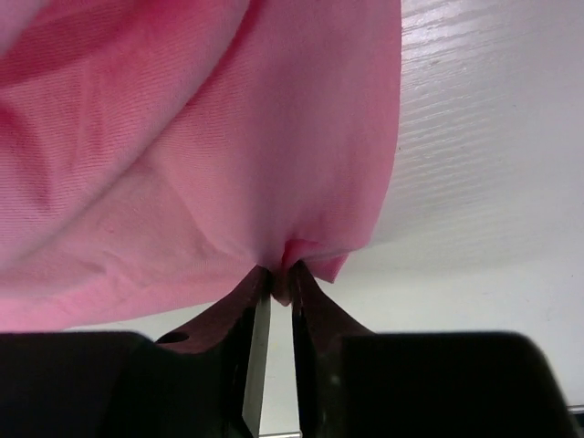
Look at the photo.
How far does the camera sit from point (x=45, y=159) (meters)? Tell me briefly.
0.109 m.
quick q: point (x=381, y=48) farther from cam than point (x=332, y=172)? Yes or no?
no
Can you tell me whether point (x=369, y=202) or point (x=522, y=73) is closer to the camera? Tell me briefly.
Looks like point (x=522, y=73).
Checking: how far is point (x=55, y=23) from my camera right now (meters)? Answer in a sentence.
I'd estimate 0.087 m.
